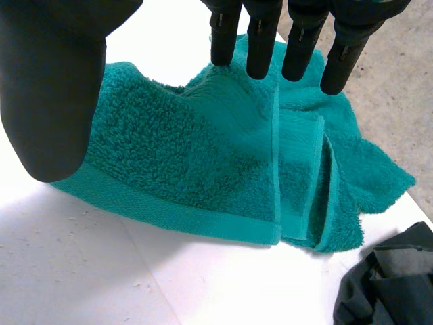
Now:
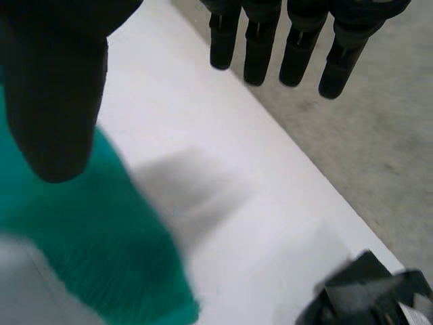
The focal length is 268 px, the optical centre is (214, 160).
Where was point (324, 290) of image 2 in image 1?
[372, 253]
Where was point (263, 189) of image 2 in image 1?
hidden
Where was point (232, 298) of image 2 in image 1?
[281, 247]
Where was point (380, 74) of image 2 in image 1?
out of view
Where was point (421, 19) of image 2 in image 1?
out of view
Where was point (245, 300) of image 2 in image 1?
[294, 251]
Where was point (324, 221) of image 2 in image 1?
hidden
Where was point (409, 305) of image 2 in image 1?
out of view
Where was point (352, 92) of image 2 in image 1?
[415, 55]
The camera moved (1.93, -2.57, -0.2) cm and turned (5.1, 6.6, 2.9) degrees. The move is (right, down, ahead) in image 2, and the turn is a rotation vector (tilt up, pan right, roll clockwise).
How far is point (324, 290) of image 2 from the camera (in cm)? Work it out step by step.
Match in image 1: (372, 253)
Lens distortion: small
Without the rotation = (372, 253) rotated by (-5.1, -6.6, -2.9) degrees = (342, 267)
Parallax in y = 267 - 290 = -23 px
Pixels from centre = 267 - 160 = 107 px
Depth = (focal length × move down - pixels from centre × move ahead) / parallax = (268 × (-2.57) - 107 × (-0.2)) / (-23) = (-688.76 - (-21.4)) / (-23) = -667.36 / (-23) = 29.0 cm
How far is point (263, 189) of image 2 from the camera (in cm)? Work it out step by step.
Match in image 1: hidden, so can't triangulate
Depth by eye ≈ 37.3 cm
